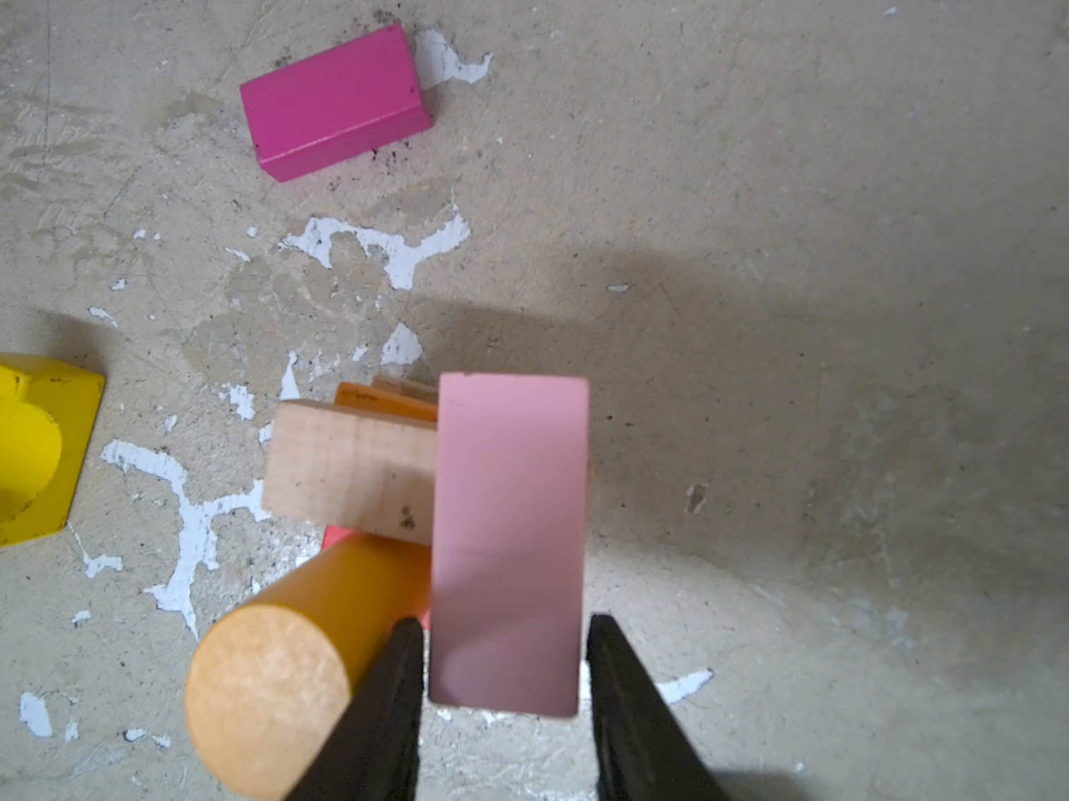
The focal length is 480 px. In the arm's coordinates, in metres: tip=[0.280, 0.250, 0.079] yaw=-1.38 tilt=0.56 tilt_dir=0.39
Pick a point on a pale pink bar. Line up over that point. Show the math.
Pale pink bar: pixel (507, 542)
Spot straight below the gripper: (496, 648)
Gap right in the image ≈ 0.003 m
Gap up in the image ≈ 0.022 m
Image right, in the arm's axes = (cos(yaw), sin(yaw)) = (cos(-1.38), sin(-1.38)) = (0.190, -0.982)
Image up, in the arm's axes = (-sin(yaw), cos(yaw)) = (0.982, 0.190)
Move = gap right * image right + gap up * image up = 0.003 * (0.190, -0.982) + 0.022 * (0.982, 0.190) = (0.022, 0.001) m
Target = tip + move = (0.280, 0.250) + (0.022, 0.001) = (0.302, 0.251) m
Length of the move = sqrt(0.022^2 + 0.001^2) = 0.022 m
Lined up to begin with (within 0.02 m)? 0.022 >= 0.02, so no
